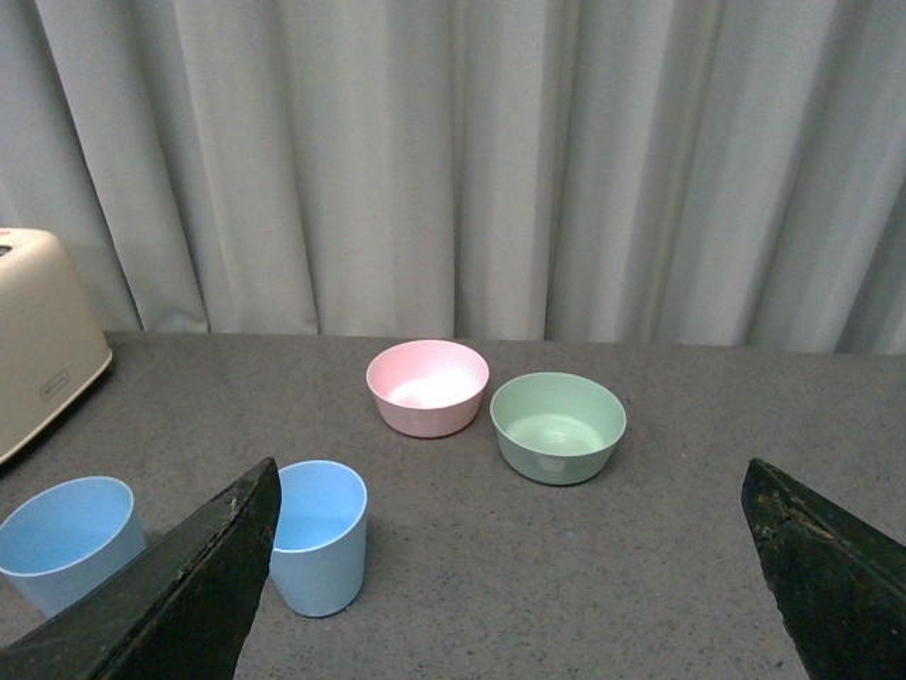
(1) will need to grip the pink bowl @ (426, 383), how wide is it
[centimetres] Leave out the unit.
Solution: 11.3
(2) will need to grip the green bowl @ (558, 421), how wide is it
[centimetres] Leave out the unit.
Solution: 11.6
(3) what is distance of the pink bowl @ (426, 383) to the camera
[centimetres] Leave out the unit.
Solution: 60.9
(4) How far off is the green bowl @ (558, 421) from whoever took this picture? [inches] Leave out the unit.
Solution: 21.7
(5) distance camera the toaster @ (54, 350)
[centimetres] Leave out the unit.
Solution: 54.9
